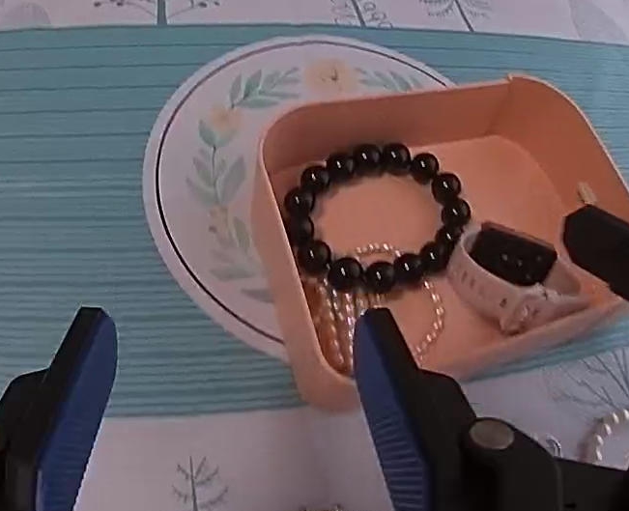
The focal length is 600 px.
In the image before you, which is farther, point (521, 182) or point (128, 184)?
point (521, 182)

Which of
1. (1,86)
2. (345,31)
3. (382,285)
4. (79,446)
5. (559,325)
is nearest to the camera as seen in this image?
(79,446)

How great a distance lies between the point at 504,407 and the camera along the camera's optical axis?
0.256 m

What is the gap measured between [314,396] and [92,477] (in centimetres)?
9.2

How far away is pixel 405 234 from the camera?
11.38 inches

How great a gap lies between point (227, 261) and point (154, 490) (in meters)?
0.106

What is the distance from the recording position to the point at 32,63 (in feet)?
0.979

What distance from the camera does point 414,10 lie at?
15.04 inches

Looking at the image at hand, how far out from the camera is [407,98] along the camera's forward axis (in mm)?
278

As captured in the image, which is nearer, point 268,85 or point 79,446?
point 79,446

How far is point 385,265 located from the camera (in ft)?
0.846

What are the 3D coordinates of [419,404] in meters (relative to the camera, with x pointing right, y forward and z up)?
(0.017, 0.093, -0.024)

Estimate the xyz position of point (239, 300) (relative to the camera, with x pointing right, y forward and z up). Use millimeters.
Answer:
(-32, 257, -20)

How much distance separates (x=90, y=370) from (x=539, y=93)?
0.914ft

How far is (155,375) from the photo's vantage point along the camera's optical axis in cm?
23.5

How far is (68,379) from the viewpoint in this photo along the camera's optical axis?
3.48 inches

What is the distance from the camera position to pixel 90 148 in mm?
280

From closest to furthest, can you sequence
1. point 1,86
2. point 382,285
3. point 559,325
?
point 559,325, point 382,285, point 1,86

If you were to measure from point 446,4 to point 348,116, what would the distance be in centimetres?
18.2

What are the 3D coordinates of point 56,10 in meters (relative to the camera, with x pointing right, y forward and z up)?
(-0.159, 0.322, 0.150)

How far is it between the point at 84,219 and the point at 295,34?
0.175 meters

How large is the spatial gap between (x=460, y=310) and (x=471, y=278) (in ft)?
0.064

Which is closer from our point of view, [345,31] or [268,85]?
[268,85]
